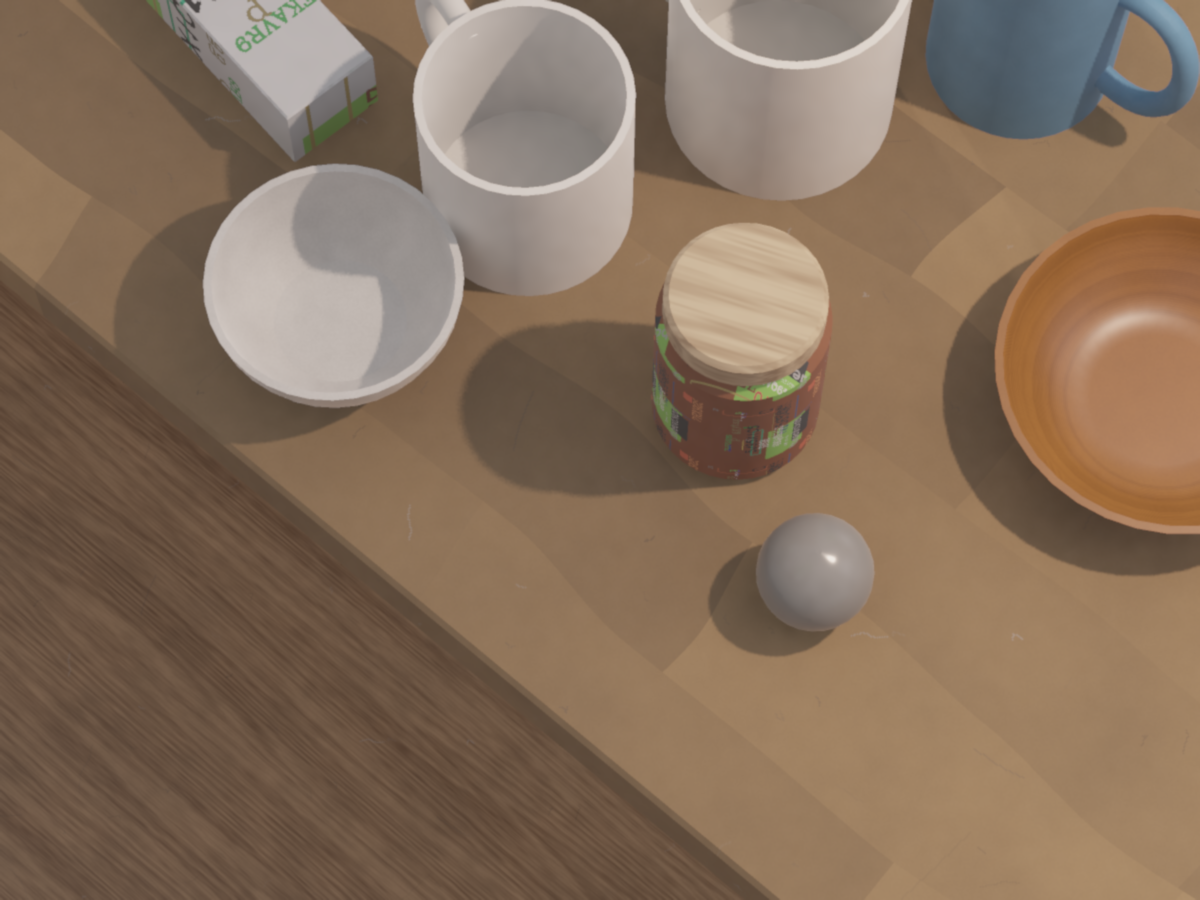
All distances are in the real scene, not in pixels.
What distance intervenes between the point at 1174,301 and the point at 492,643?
11.43 inches

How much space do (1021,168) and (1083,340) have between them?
0.255 feet

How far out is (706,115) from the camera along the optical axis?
1.27 metres

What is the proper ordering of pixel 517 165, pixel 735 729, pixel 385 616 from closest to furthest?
pixel 735 729 < pixel 517 165 < pixel 385 616

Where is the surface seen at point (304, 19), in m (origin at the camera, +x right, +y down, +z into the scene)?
(-0.113, -0.165, 1.302)

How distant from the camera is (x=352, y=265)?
51.11 inches

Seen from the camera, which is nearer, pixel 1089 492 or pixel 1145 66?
pixel 1089 492

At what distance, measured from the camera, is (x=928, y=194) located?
1.31 meters

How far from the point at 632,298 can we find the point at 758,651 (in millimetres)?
149

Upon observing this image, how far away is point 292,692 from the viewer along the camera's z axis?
2.10 metres

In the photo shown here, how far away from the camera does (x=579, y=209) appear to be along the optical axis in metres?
1.24

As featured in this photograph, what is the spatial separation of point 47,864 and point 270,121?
86.4 cm

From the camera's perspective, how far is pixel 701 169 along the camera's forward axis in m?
1.32

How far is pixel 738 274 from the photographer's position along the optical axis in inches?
46.86

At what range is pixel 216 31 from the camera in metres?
1.30

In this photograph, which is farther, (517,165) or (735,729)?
(517,165)

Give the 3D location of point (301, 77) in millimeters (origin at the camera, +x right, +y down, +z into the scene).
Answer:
(-113, -141, 1292)
